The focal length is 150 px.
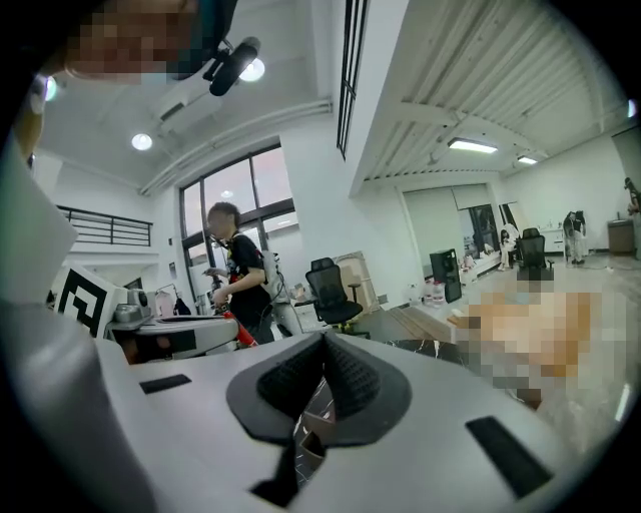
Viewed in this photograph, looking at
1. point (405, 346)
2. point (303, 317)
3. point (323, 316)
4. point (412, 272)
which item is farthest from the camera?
point (412, 272)

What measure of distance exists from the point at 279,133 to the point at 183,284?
4.94 meters

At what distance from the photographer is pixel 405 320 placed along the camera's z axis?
7.822 ft

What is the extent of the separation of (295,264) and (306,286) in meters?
0.57

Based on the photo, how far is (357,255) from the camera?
309.3 cm

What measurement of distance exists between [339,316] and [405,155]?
2972 millimetres

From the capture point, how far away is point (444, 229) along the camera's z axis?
3382 millimetres

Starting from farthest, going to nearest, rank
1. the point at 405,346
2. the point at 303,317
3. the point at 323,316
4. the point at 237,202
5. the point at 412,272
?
the point at 237,202 > the point at 412,272 > the point at 303,317 > the point at 323,316 > the point at 405,346

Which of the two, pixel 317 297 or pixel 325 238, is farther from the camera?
pixel 325 238

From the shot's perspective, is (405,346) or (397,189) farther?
(397,189)

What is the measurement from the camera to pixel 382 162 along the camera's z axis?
246.2 centimetres

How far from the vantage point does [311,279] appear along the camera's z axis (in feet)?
7.16

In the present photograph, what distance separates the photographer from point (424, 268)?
10.860 feet

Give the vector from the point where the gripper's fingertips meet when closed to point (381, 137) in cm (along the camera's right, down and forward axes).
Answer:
(67.3, -148.1, 132.4)

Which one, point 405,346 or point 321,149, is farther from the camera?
point 321,149

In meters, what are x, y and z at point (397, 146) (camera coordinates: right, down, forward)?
(1.183, -1.832, 1.982)

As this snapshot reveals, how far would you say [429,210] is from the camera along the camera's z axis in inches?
132.67

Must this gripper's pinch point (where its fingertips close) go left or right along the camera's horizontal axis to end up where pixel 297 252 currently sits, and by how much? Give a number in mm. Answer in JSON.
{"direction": "left", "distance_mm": 607}

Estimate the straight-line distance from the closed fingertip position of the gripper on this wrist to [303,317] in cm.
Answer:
286.8

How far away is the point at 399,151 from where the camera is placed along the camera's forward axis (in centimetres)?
212.8

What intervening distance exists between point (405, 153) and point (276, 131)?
3.25 metres

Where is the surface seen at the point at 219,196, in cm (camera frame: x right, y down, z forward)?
(-293.3, -175.6, 357.5)

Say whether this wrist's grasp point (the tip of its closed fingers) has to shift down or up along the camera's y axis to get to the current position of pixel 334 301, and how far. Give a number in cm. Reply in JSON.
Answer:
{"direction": "down", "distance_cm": 57.3}

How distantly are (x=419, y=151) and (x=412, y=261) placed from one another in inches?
89.10

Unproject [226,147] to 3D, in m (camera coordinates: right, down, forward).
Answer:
(-2.654, -3.042, 3.138)

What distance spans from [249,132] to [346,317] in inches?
183.39

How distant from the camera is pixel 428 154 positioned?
227.7 centimetres
